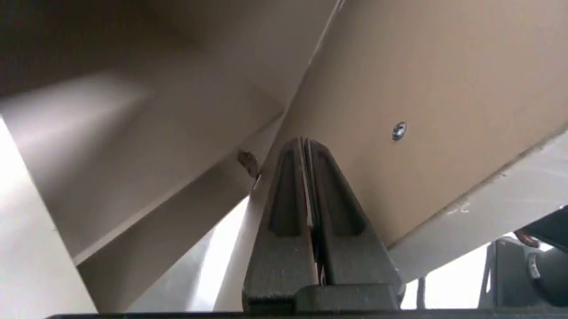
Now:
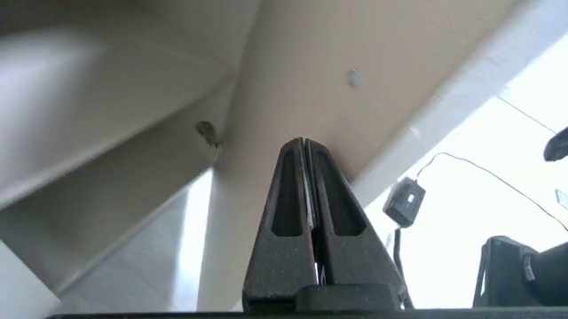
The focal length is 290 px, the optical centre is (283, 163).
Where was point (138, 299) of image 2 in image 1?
out of view
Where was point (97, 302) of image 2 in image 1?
out of view
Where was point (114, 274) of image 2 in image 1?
[148, 303]
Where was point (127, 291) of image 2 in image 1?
out of view
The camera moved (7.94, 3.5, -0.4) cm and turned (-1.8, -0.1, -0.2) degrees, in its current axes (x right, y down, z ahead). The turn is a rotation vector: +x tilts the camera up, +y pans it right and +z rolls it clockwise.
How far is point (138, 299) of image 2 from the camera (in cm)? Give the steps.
Same point in image 1: out of view, so can't triangulate
Depth ~ 58.8 cm
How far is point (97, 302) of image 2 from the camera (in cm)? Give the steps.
Same point in image 1: out of view, so can't triangulate
Depth ~ 56.1 cm
